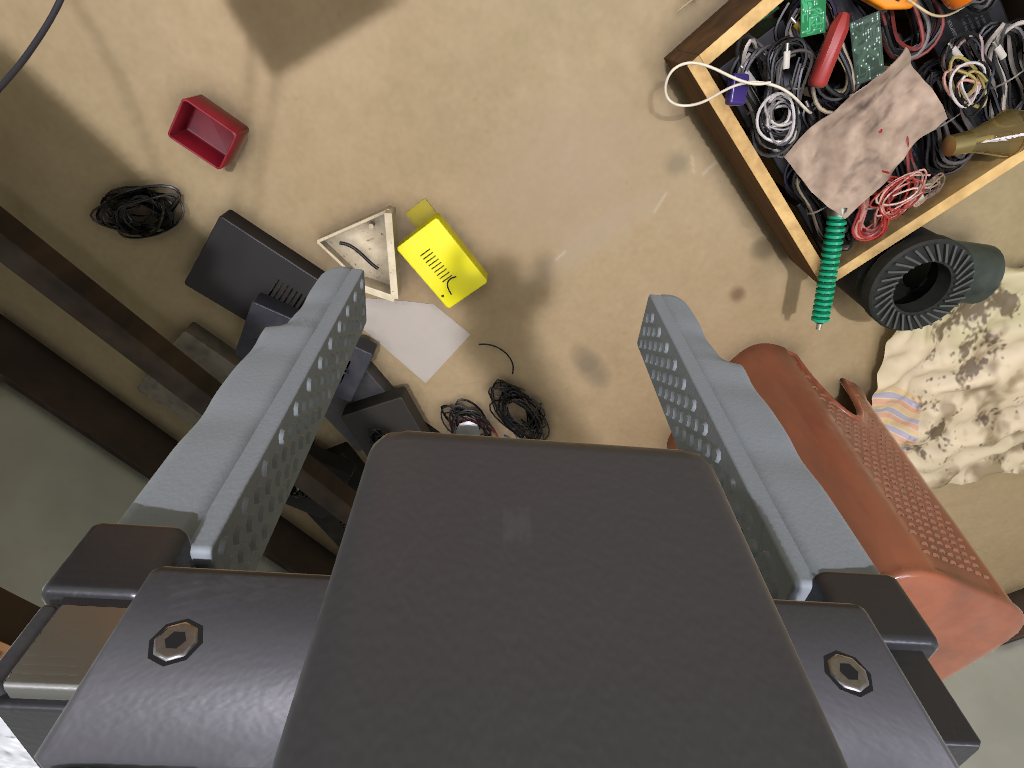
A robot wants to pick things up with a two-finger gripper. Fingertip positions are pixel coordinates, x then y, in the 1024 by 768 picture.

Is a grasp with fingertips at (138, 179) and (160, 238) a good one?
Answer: Yes

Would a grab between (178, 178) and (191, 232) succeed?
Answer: No

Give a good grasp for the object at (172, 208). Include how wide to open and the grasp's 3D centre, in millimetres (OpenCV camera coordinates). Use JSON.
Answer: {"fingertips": [[127, 179], [153, 239]], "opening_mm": 90, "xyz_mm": [-563, -264, 865]}

